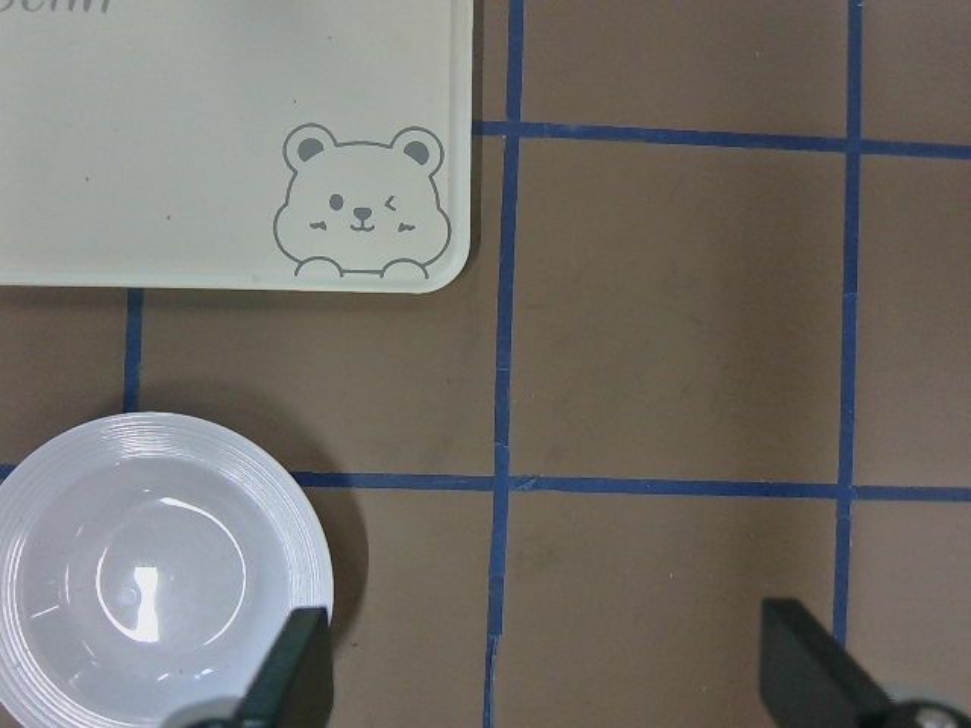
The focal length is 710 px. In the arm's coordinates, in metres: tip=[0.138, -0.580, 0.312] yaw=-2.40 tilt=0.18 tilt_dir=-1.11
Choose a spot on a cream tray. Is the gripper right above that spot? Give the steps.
Cream tray: pixel (153, 137)
Spot straight below the gripper: (484, 480)
Gap right in the picture ≈ -0.215 m
Gap up in the picture ≈ 0.232 m
Picture right, in the arm's axes = (cos(yaw), sin(yaw)) = (cos(-2.40), sin(-2.40)) = (-0.737, -0.675)
Picture up, in the arm's axes = (-sin(yaw), cos(yaw)) = (0.675, -0.737)
Move = gap right × picture right + gap up × picture up = -0.215 × (-0.737, -0.675) + 0.232 × (0.675, -0.737) = (0.315, -0.026) m
New position = tip + move = (0.138, -0.580) + (0.315, -0.026) = (0.453, -0.606) m
Distance to move = √(0.315² + (-0.026)²) = 0.316 m
Lined up (within 0.02 m)? 0.316 ≥ 0.02, so no
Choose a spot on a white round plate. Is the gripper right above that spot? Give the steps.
White round plate: pixel (144, 567)
Spot straight below the gripper: (484, 480)
Gap right in the picture ≈ -0.224 m
Gap up in the picture ≈ -0.050 m
Picture right, in the arm's axes = (cos(yaw), sin(yaw)) = (cos(-2.40), sin(-2.40)) = (-0.737, -0.675)
Picture up, in the arm's axes = (-sin(yaw), cos(yaw)) = (0.675, -0.737)
Move = gap right × picture right + gap up × picture up = -0.224 × (-0.737, -0.675) + (-0.050) × (0.675, -0.737) = (0.131, 0.188) m
New position = tip + move = (0.138, -0.580) + (0.131, 0.188) = (0.269, -0.392) m
Distance to move = √(0.131² + 0.188²) = 0.229 m
Lined up (within 0.02 m)? 0.229 ≥ 0.02, so no
